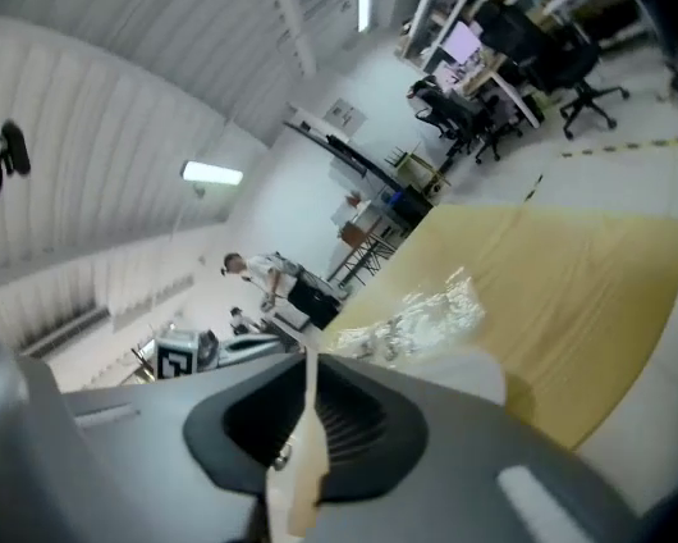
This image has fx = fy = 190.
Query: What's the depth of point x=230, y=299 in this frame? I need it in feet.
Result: 13.3 ft
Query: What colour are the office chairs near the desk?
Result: Black
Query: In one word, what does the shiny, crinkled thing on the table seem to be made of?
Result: Plastic
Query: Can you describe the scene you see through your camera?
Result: The view is tilted and shows a large indoor workspace with white walls, a pale ribbed ceiling and bright ceiling lights. A yellowish-brown tabletop with something shiny and crinkled on it is close by, and behind it are office chairs, a desk with a lit screen, and people in the background. Part of a grey gripper with a black recess fills the bottom of the view.
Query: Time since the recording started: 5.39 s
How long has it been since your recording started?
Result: 5.39 seconds
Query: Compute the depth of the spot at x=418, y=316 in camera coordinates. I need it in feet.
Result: 1.1 ft
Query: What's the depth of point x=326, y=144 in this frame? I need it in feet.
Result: 4.0 ft
